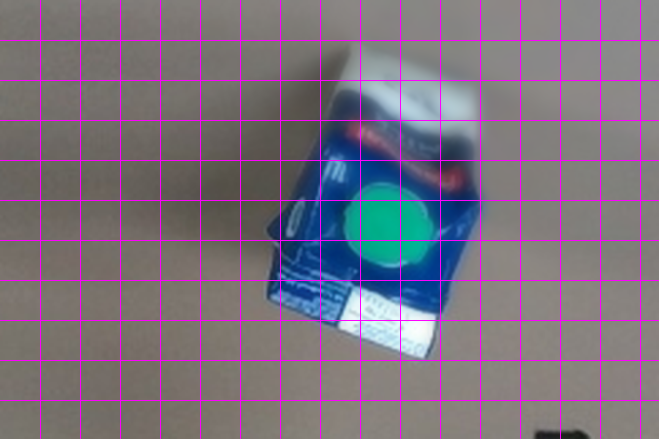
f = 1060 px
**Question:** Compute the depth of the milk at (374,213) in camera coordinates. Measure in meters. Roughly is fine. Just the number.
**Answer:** 0.42

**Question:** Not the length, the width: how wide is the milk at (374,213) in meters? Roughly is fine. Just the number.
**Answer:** 0.07

